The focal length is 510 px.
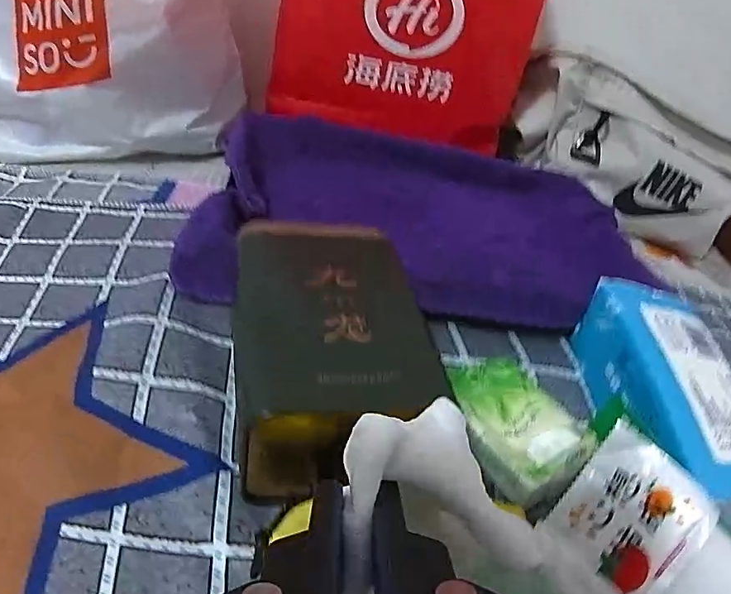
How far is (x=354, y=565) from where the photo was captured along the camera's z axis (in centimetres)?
10.3

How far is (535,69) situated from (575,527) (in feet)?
1.530

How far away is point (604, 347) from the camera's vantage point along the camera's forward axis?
0.283 m

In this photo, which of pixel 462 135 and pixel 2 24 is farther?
pixel 462 135

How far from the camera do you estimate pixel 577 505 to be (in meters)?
0.184

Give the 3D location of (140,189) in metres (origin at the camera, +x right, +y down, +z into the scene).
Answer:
(-0.170, -0.086, 0.358)

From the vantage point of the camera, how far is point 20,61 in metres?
0.298

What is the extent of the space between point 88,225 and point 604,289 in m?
0.343

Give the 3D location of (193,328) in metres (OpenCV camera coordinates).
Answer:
(-0.091, 0.015, 0.258)

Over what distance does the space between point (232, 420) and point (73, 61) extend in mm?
293

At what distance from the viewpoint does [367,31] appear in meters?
0.403

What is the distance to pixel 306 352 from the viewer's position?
18.2cm

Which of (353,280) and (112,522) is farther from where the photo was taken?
(353,280)

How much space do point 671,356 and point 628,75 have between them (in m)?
0.346

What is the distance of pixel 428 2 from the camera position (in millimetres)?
385

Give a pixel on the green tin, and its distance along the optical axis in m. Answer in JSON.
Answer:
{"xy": [328, 329], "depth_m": 0.193}

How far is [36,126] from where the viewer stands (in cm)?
34.3

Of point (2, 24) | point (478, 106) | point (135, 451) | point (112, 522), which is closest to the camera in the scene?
point (112, 522)
